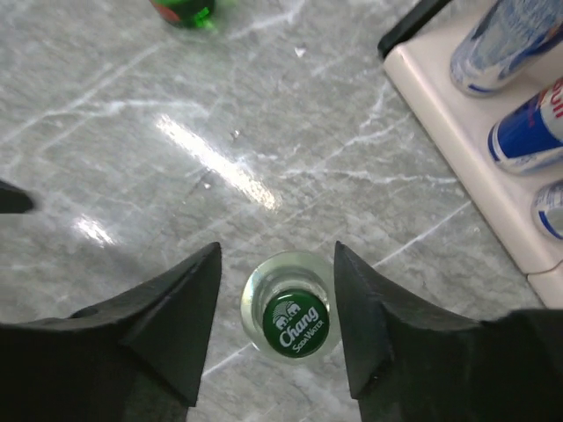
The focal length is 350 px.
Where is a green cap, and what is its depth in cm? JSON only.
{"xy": [296, 324], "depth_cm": 13.6}
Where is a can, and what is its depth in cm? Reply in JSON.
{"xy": [516, 31], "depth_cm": 22.9}
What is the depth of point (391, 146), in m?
0.32
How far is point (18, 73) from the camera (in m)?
0.34
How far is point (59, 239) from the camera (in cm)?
31.2
